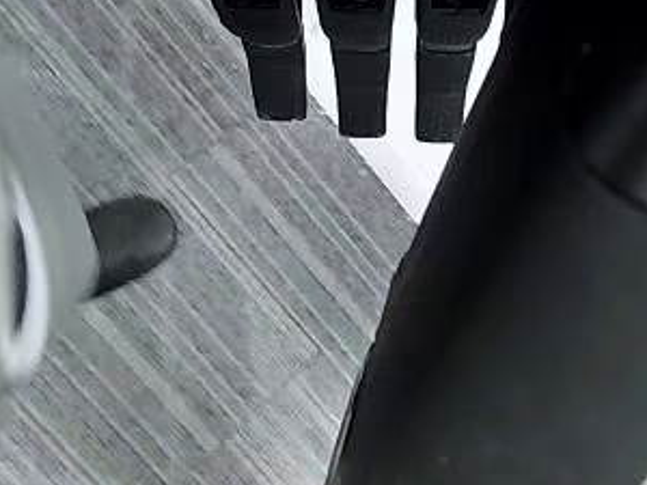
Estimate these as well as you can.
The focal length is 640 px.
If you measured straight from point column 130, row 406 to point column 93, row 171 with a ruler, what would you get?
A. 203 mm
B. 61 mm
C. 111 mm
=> A.
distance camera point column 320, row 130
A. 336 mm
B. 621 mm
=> B.
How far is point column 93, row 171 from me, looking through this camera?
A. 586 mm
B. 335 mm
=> A.
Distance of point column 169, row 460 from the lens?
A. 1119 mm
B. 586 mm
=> B.
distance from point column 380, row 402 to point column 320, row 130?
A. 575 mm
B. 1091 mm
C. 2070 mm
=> A.
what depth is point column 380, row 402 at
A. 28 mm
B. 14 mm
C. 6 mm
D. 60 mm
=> D.
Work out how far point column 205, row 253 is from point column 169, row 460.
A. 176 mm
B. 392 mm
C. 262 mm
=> A.
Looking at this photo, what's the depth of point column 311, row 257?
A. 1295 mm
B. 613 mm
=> B.
